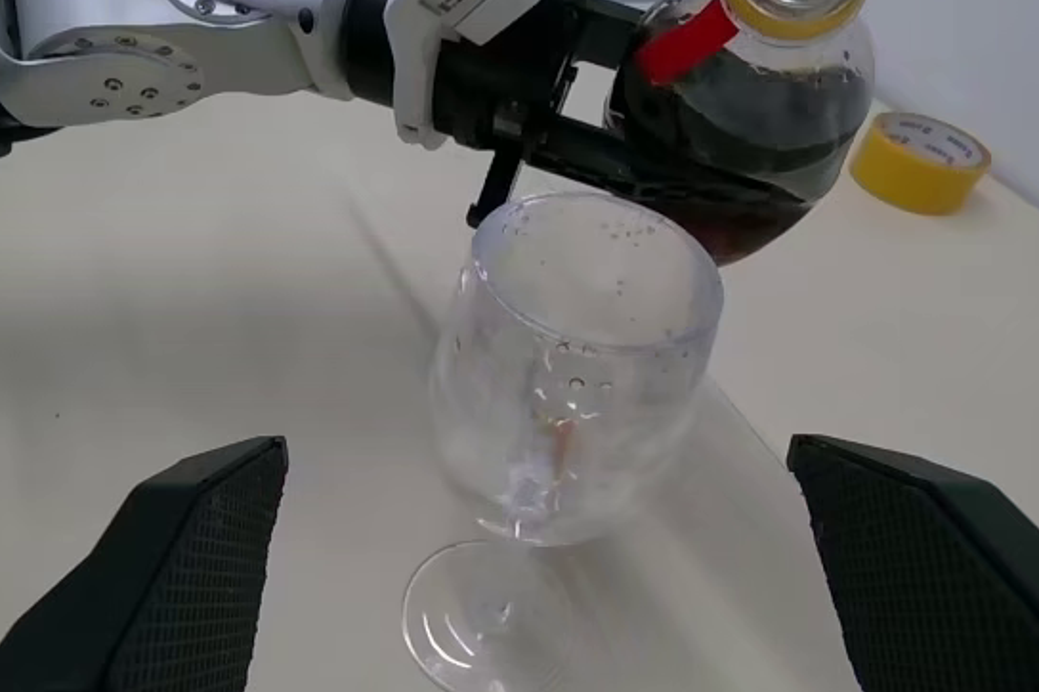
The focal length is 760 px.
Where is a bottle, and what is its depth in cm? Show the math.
Pixel: (745, 81)
Opposite edges: (643, 21), (860, 126)
Span in the image = √((860 - 643)² + (126 - 21)²) = 241 px
Physical span ≈ 6.6 cm
Depth = focal length × physical span / span in the image = 760 × 6.6 / 241 = 20.8 cm
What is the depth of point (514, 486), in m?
0.195
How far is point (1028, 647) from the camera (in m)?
0.062
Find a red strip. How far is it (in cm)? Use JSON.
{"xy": [669, 54], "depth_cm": 19.9}
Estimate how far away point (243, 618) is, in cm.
8.6
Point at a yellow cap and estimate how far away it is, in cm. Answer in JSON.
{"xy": [919, 163], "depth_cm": 53.7}
